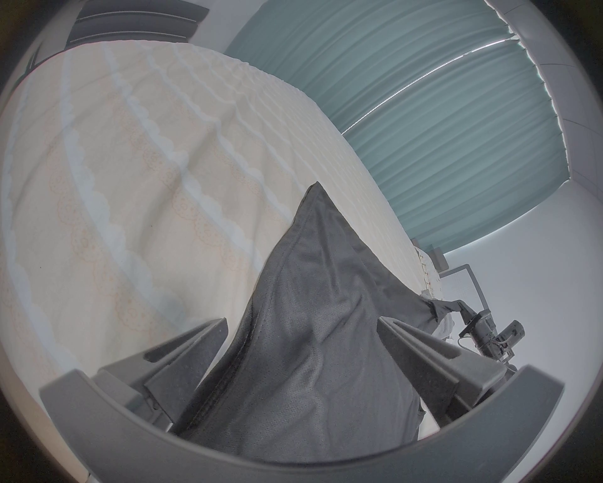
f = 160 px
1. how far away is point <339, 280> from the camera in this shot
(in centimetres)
21.4 centimetres
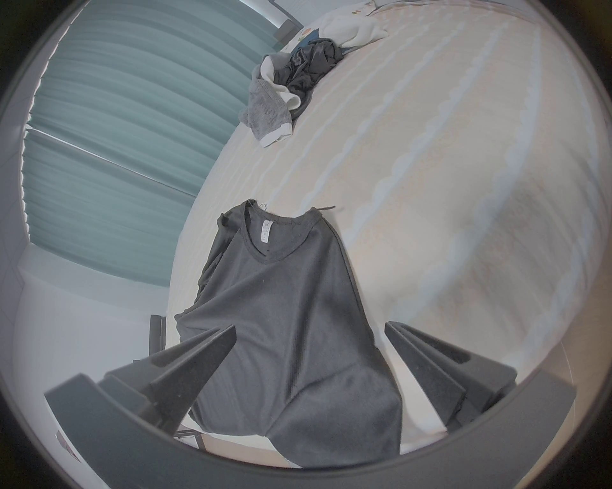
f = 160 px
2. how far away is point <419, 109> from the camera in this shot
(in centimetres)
11.7 centimetres
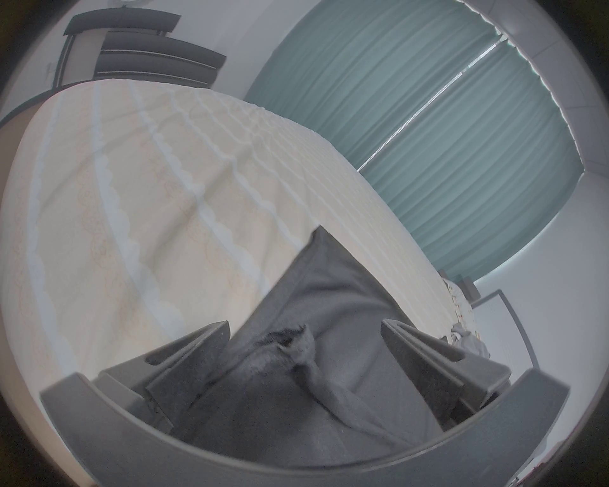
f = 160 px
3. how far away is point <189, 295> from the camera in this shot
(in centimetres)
9.8 centimetres
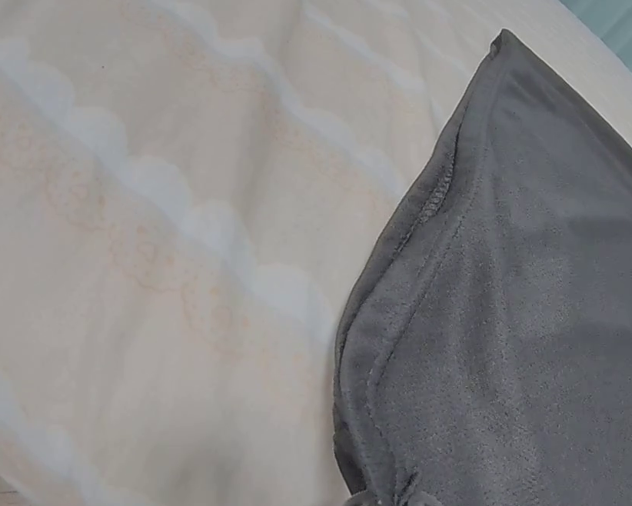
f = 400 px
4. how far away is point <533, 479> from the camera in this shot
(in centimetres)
11.3 centimetres
